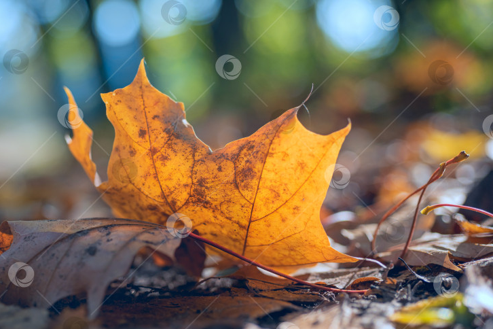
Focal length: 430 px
**Question:** So how long's the reddish leaf stem at (269, 268)?
**Answer:** 68 mm

**Question:** Find the depth of the reddish leaf stem at (269, 268).
**Answer:** 164 mm

